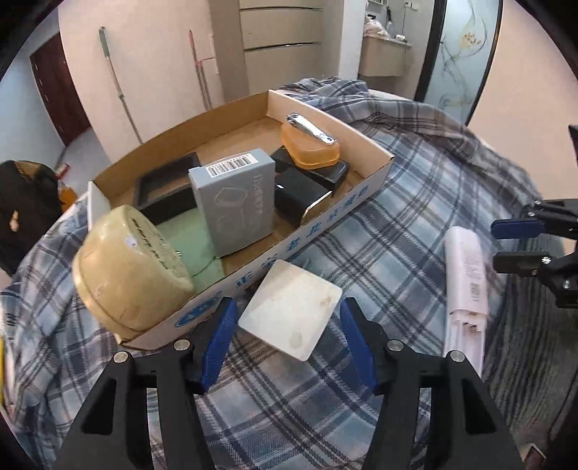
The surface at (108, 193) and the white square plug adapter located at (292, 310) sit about 226 millimetres from each other.
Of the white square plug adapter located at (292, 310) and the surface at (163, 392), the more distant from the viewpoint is the white square plug adapter located at (292, 310).
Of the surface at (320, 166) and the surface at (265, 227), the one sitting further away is the surface at (320, 166).
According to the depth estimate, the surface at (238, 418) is 102 millimetres from the camera.
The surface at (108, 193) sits 178 millimetres from the camera.
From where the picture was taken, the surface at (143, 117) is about 1045 millimetres away.
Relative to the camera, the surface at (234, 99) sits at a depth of 1197 millimetres.
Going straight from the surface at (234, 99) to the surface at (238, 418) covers 1551 millimetres.
